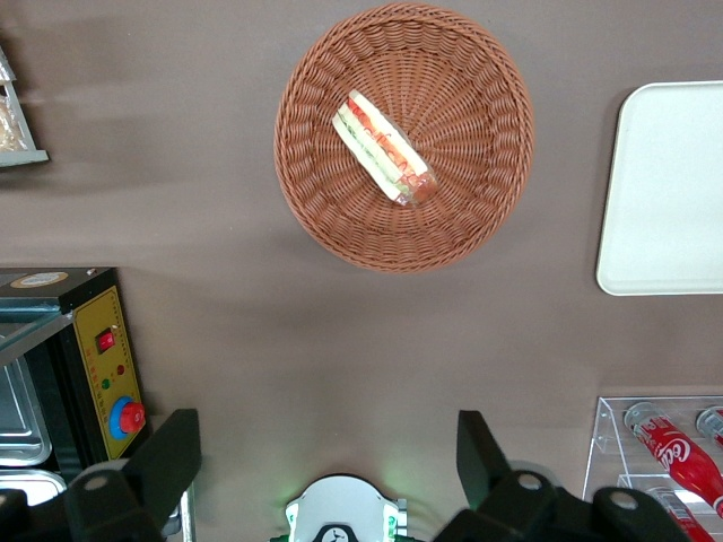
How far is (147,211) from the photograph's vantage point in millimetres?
585

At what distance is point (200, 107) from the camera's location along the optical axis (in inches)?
21.28

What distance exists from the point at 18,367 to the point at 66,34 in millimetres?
404

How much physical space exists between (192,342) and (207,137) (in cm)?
29.5

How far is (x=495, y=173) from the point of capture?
1.731 feet

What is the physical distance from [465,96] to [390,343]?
0.343 m

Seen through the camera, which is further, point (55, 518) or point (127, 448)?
point (127, 448)

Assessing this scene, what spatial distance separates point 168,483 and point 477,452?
88 millimetres

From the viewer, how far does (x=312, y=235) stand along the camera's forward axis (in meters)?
0.534

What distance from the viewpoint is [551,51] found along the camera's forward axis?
50.8 cm

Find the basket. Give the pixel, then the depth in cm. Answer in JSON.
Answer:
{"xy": [473, 213], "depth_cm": 54.3}

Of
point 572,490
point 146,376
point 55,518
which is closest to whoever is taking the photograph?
point 55,518

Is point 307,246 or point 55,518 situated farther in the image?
point 307,246

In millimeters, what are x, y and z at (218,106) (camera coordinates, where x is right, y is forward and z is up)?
(-181, 540, 211)

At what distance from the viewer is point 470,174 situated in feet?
1.783

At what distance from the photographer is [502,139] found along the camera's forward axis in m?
0.515

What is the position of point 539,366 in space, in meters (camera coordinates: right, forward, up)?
(0.256, 0.640, -0.131)

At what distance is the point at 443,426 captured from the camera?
0.679 metres
